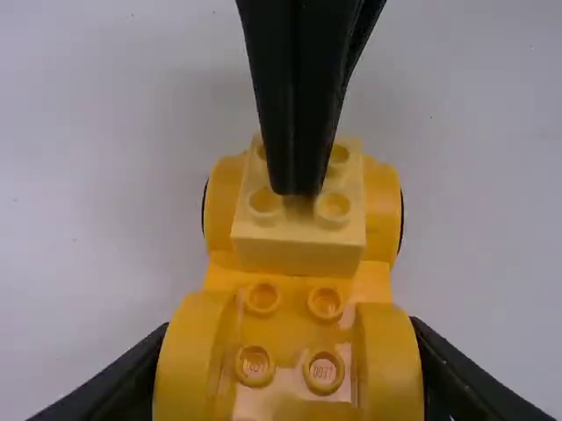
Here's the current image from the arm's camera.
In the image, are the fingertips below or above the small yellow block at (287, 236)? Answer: below
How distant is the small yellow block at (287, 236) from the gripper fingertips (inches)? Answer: ~1.3 inches
